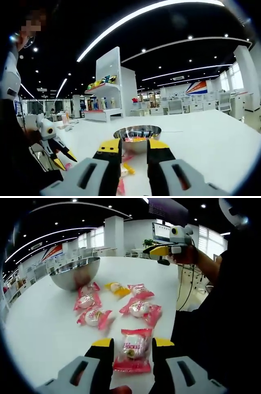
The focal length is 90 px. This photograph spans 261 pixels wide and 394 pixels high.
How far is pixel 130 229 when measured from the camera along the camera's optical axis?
150.94 inches

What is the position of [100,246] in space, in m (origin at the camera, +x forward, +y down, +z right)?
(4.357, -3.148, -2.026)

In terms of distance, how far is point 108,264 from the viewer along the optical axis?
532mm

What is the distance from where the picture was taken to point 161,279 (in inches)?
12.77

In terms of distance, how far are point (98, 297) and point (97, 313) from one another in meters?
0.078

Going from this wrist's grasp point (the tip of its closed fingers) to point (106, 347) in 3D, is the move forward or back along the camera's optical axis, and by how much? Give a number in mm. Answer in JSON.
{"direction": "back", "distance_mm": 42}

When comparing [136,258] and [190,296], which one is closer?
[136,258]

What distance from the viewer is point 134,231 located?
3.834m

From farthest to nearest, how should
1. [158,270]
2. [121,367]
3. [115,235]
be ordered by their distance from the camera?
1. [115,235]
2. [158,270]
3. [121,367]

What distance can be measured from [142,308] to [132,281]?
0.160 metres

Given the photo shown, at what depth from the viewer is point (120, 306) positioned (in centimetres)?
19.6

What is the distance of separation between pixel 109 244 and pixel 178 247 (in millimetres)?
4407

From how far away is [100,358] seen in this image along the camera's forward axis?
0.061m

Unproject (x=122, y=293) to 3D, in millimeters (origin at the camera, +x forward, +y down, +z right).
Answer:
(227, -10, -29)

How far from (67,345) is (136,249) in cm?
237.2

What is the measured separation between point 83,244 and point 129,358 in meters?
6.953

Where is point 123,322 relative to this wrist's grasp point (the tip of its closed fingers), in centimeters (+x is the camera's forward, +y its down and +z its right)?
(3.3, -0.3, -1.6)

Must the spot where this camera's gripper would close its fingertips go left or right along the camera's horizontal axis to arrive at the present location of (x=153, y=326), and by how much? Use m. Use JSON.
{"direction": "right", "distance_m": 0.039}

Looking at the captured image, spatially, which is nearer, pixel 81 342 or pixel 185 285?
pixel 81 342

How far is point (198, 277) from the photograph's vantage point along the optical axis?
2.621 m

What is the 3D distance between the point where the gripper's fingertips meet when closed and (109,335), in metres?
0.041

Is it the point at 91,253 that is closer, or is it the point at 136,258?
the point at 136,258

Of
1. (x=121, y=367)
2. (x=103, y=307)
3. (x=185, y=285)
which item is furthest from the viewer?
(x=185, y=285)

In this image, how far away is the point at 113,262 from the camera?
0.591 m

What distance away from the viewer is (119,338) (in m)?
0.130

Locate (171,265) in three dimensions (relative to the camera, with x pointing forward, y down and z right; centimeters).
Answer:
(57.2, -24.4, 29.1)
